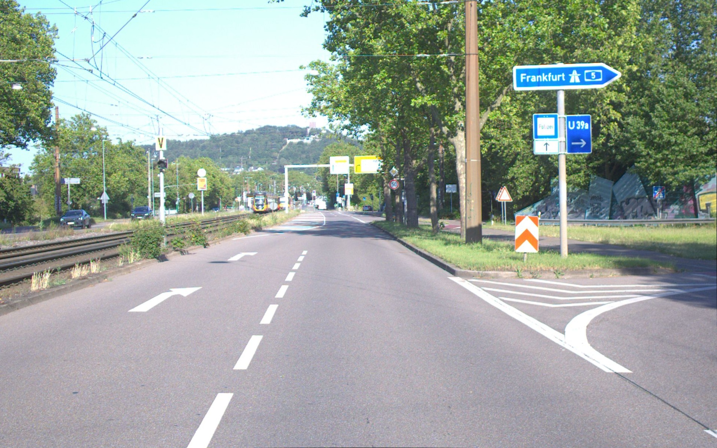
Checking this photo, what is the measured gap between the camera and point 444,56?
159ft

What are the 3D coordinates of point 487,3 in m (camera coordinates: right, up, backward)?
(4.95, 8.10, -48.26)

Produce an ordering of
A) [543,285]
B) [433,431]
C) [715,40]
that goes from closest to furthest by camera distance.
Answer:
[433,431]
[543,285]
[715,40]

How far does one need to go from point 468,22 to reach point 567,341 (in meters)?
29.3

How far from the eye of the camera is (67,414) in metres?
9.36

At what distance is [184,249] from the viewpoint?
3658 cm

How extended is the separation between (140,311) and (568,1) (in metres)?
30.5

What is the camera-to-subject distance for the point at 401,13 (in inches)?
1658

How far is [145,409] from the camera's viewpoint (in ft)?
31.5

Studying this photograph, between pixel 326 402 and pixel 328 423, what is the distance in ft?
3.08

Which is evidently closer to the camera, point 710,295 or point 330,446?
point 330,446

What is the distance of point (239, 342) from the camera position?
14259 millimetres

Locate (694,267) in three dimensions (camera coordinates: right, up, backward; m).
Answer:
(8.45, -1.18, -31.95)

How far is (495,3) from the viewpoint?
157ft

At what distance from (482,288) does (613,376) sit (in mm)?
11893

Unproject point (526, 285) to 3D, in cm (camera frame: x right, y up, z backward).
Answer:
(328, -126, -2460)

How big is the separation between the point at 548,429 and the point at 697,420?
1291 millimetres

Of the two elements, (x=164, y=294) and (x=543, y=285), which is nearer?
(x=164, y=294)

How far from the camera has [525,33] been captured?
136 ft

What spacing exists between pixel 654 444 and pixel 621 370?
3.79m

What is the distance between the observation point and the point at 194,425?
895 centimetres

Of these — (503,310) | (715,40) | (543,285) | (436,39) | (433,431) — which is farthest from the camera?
(715,40)
